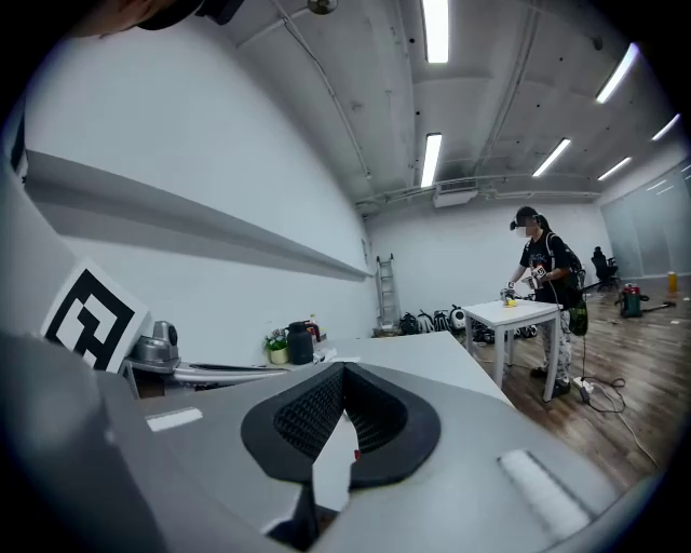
- Does the point at (446, 311) appear closer to the camera than the point at (393, 228) in this picture? True or false?
- True
- Depth-wise, which is further back, the point at (433, 293) or the point at (218, 361)?
- The point at (433, 293)
- Camera distance of the point at (431, 253)?
- Approx. 337 cm
- Taking depth into account, what's the distance between the point at (400, 266) and the point at (431, 253)?
- Approx. 76 cm
- From this vantage point, how far off is the point at (408, 202)?
- Approx. 364 cm
- What distance separates the point at (400, 266) from the camera?
- Approx. 359 cm
